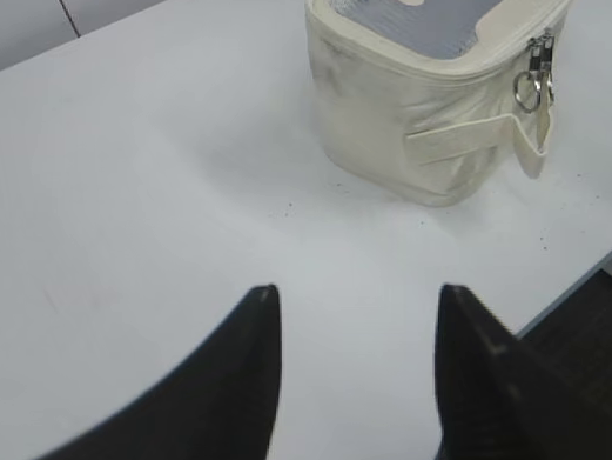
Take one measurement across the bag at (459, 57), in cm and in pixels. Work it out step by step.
Actual size ≈ 17.9 cm
Edge pixels: (307, 32), (553, 74)
Size in the image = √((553 - 307)² + (74 - 32)²) = 250 px
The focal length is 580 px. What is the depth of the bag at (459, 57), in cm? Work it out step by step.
Depth = focal length · actual size / size in the image = 580 · 17.9 / 250 = 41.5 cm
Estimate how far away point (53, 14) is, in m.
0.684
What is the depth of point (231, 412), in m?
0.079
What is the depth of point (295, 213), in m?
0.469
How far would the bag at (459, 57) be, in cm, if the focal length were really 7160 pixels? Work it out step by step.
Depth = focal length · actual size / size in the image = 7160 · 17.9 / 250 = 512.7 cm
